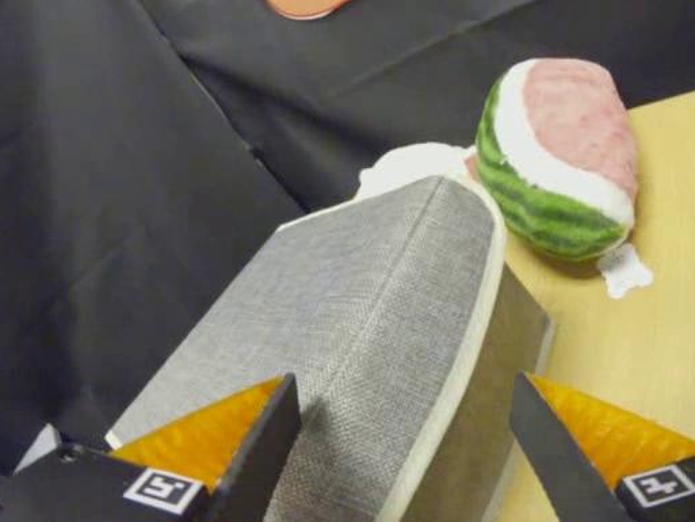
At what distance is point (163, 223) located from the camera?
931mm

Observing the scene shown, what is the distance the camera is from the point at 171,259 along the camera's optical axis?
94.3 cm

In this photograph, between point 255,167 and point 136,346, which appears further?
point 255,167

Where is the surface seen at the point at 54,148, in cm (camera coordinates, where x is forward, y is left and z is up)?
(78.0, 66.9, 24.1)

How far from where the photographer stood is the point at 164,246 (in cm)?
93.5

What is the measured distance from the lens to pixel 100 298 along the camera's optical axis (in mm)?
862

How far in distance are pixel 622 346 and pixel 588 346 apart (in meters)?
0.03

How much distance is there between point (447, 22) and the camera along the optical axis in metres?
0.59

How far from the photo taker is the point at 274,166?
105.9 centimetres

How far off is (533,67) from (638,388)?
374 millimetres

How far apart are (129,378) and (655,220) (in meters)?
1.04

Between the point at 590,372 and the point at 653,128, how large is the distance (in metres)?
0.36

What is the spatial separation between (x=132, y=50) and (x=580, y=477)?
1145mm

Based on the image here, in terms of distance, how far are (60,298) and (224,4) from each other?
0.82 meters

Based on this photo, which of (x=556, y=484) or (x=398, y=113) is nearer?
(x=556, y=484)

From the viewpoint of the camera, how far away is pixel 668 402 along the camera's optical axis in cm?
20.1

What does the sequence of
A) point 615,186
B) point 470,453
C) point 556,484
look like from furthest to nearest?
point 615,186 → point 470,453 → point 556,484

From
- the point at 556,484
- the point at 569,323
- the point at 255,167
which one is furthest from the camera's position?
the point at 255,167

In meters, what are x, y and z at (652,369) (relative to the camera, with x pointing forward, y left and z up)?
(0.228, -0.192, -0.093)

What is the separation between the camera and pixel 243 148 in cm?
102.0

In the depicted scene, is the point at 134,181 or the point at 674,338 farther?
the point at 134,181

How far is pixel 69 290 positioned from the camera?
2.702 ft

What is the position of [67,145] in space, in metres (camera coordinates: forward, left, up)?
(0.795, 0.643, 0.251)
